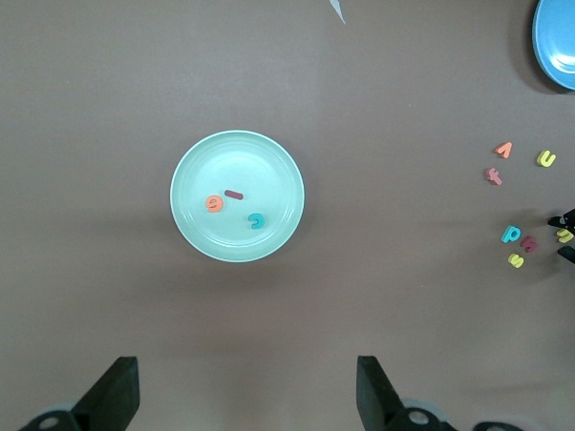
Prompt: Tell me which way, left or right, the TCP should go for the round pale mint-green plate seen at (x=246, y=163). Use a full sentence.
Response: To grasp the round pale mint-green plate seen at (x=246, y=163), the jaws have to slide left.

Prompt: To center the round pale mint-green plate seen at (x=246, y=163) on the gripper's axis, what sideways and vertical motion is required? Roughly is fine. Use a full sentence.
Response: Aligning the claw with the round pale mint-green plate seen at (x=246, y=163) in the gripper frame takes 3 centimetres left and 12 centimetres up.

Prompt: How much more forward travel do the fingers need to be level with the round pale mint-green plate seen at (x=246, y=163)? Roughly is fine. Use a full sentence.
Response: The along-axis distance from the fingertips to the round pale mint-green plate seen at (x=246, y=163) works out to 40 centimetres.

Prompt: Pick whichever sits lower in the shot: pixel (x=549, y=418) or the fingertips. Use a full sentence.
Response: In the shot, pixel (x=549, y=418) appears lower than the fingertips.

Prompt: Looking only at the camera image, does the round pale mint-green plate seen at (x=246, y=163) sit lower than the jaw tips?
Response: No.

